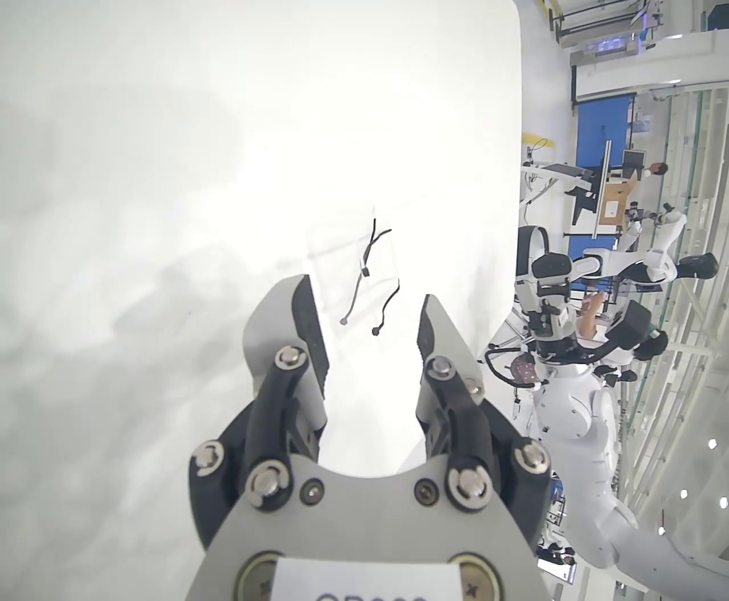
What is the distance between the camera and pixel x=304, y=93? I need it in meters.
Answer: 0.164 meters
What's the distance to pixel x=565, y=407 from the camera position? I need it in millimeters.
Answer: 407 millimeters
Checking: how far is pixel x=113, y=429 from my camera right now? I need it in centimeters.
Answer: 11.5 centimeters
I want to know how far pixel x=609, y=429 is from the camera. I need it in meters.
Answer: 0.391 meters
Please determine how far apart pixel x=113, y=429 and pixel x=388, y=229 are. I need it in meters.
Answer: 0.225 meters
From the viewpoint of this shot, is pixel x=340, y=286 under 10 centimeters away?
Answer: nope
